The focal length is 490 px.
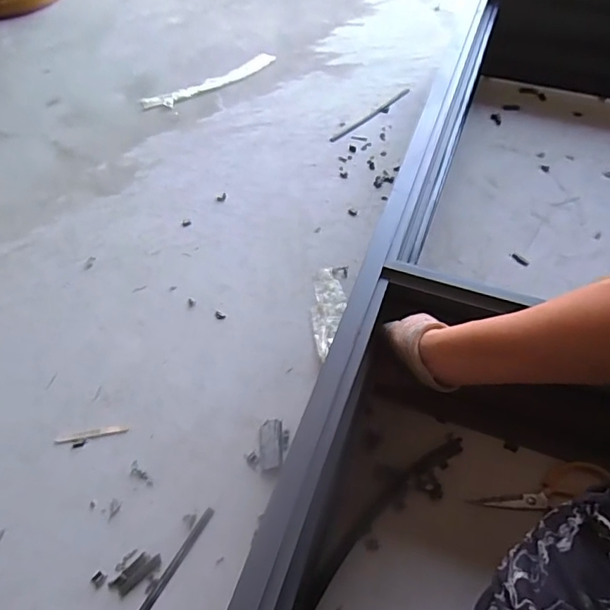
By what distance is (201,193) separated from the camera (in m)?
1.064

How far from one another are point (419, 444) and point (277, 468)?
21.3 cm

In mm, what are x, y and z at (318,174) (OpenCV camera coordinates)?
(27, -283, 1100)

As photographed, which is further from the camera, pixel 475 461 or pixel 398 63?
pixel 398 63

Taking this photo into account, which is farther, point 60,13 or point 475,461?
point 60,13

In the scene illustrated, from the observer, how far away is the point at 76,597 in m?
0.591

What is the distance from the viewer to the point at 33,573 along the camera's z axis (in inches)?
23.67

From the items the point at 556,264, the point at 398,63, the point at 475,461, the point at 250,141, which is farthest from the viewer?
the point at 398,63

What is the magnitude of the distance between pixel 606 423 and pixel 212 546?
0.562m

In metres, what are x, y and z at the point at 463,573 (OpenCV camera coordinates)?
(0.200, 0.340, 0.602)

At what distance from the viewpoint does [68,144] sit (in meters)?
1.169

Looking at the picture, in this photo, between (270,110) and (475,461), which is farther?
(270,110)

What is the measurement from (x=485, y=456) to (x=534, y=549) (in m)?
0.363

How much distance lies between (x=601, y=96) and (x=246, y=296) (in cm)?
102.2

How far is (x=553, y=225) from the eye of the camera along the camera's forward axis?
1.008 meters

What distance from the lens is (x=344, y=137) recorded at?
117.5cm

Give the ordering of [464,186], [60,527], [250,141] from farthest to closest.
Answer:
[250,141] > [464,186] > [60,527]

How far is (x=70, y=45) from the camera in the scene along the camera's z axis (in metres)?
1.444

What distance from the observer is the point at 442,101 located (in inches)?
32.75

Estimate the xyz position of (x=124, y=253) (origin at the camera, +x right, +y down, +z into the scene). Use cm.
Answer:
(-35.6, -9.8, 95.6)

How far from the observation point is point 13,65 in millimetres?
1389

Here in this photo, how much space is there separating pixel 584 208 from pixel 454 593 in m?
0.803

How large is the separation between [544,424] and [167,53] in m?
1.333
